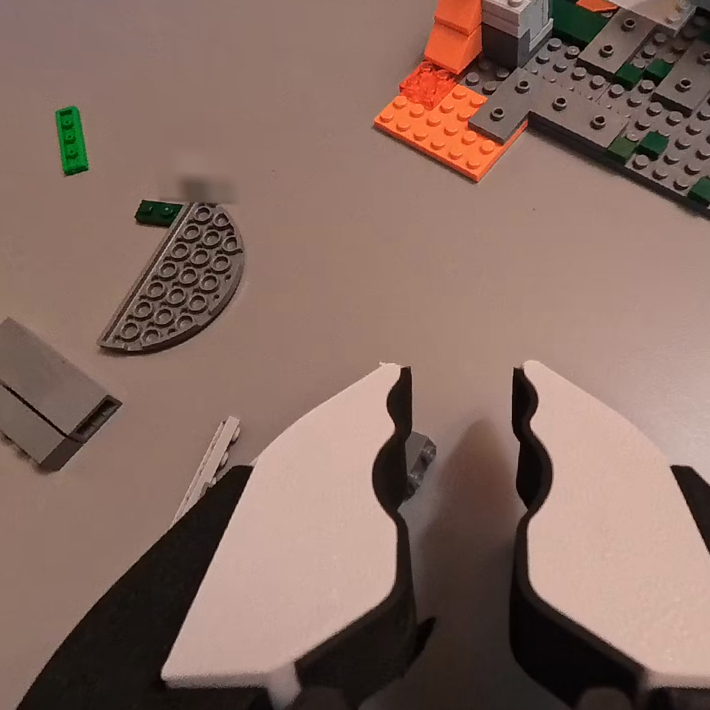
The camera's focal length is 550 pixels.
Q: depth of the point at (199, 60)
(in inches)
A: 10.1 inches.
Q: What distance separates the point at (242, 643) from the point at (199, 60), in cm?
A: 24.7 centimeters.
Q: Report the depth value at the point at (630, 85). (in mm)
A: 196 millimeters.
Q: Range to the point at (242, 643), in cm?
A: 6.7 centimeters.
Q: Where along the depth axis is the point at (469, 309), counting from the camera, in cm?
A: 17.7 centimeters.
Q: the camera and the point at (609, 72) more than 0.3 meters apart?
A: No.
